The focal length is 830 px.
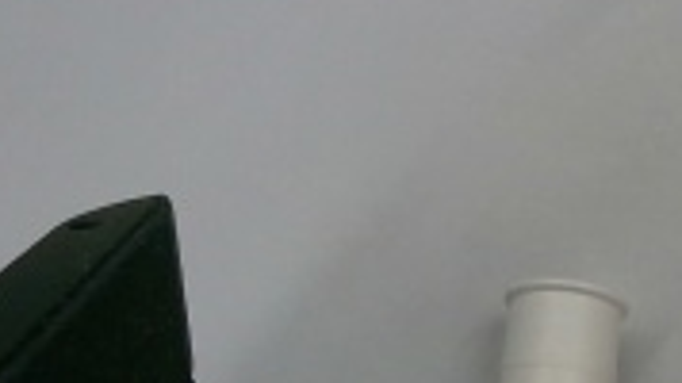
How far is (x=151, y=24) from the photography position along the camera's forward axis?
0.888 feet

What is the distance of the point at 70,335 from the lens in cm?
7.8

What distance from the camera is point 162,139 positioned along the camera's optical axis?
9.73 inches

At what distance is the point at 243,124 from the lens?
9.55 inches

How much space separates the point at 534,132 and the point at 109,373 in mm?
155

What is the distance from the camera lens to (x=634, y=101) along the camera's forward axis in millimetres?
213

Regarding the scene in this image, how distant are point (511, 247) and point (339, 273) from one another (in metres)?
0.044

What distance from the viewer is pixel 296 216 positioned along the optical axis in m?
0.223

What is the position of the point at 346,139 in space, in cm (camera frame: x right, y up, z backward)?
(0.2, 1.4, -23.1)

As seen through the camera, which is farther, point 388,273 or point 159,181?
point 159,181

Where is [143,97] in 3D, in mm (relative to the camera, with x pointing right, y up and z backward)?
(-56, 27, -257)

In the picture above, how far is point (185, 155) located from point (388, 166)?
5.9cm

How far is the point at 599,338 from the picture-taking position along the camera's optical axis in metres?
0.164

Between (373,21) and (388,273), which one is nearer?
(388,273)

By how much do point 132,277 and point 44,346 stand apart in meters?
0.017

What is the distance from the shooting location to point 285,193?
0.745 ft

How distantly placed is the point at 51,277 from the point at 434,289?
0.424ft

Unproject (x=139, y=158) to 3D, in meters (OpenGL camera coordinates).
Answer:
(-0.055, 0.008, -0.246)

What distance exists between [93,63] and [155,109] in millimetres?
30

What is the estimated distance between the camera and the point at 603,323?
16.6cm
